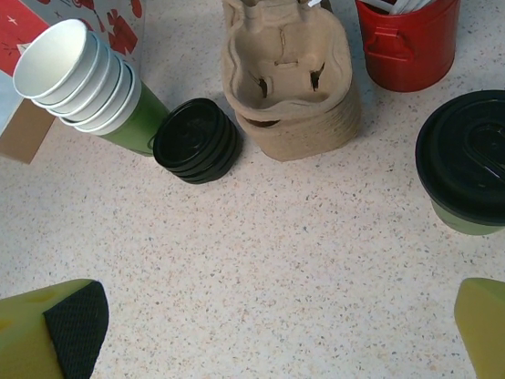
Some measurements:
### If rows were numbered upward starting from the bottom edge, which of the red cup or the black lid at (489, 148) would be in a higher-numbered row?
the red cup

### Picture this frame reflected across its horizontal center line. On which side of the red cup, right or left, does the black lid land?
right

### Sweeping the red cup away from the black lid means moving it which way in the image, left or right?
left

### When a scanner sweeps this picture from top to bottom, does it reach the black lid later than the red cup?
yes

